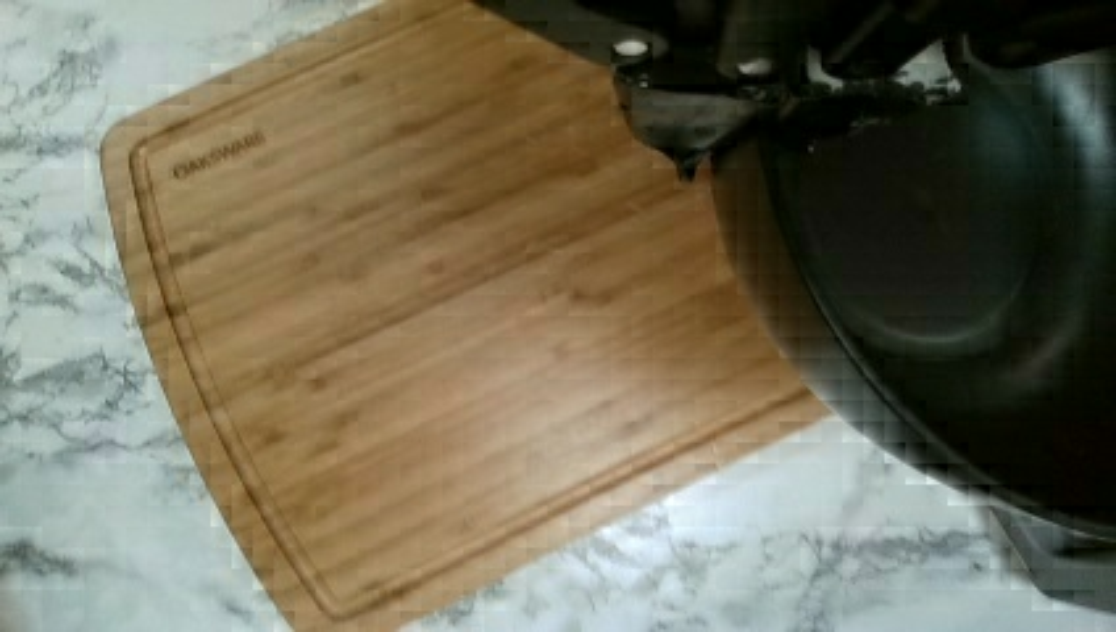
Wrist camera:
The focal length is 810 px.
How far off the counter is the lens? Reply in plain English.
It's 0.43 m up.
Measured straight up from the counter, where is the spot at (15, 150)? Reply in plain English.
Its height is 0.00 m.
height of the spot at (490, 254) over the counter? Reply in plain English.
Its height is 0.02 m.
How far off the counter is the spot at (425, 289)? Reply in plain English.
Its height is 0.02 m.
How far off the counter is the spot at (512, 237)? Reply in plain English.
Its height is 0.02 m.
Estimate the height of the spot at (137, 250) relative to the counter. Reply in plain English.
It's 0.02 m up.
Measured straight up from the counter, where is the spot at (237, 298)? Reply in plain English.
It's 0.02 m up.
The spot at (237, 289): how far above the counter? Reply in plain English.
It's 0.02 m up.
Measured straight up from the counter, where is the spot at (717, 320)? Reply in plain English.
Its height is 0.02 m.
